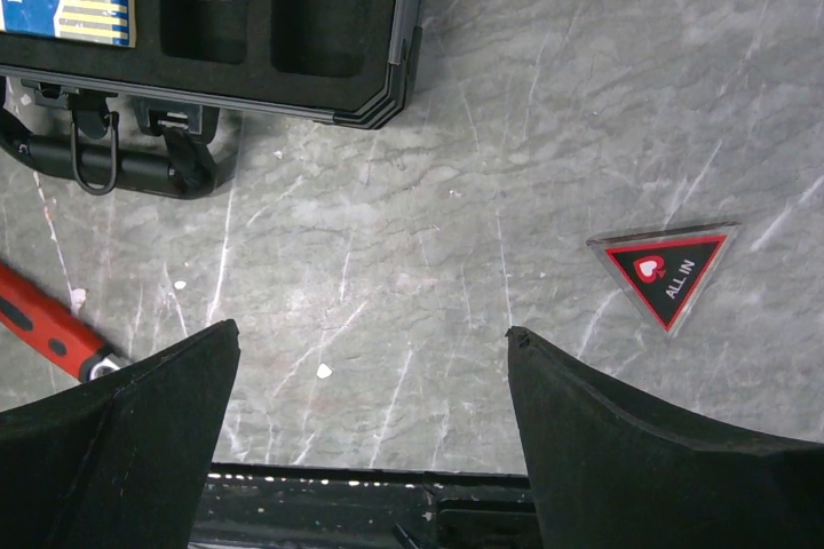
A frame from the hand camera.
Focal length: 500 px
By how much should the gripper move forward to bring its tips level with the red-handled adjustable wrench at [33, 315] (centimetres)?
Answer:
10.5
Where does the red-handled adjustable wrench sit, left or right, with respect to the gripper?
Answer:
left
